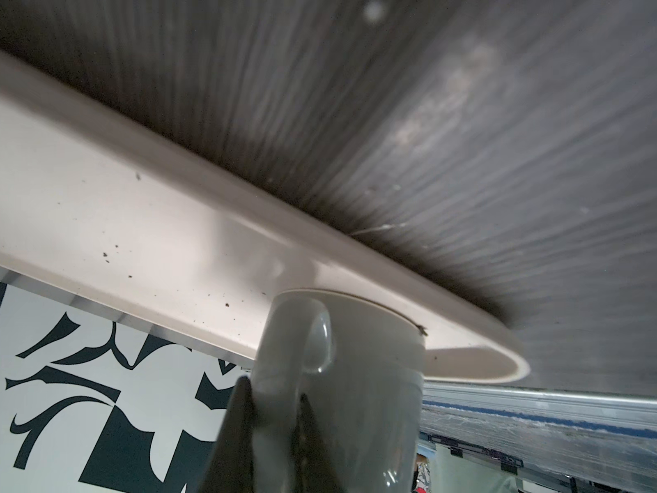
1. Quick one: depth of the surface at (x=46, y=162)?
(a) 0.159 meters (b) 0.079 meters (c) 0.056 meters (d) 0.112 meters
(b)
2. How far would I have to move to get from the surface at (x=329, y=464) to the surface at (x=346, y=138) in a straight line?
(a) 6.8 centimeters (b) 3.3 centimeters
(a)
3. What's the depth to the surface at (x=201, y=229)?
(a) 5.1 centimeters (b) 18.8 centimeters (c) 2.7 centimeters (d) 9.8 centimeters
(d)
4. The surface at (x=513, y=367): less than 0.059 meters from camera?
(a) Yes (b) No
(b)
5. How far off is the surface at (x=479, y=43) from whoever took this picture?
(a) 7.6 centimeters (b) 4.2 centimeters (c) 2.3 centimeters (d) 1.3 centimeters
(b)
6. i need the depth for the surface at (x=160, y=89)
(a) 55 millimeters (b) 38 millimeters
(a)
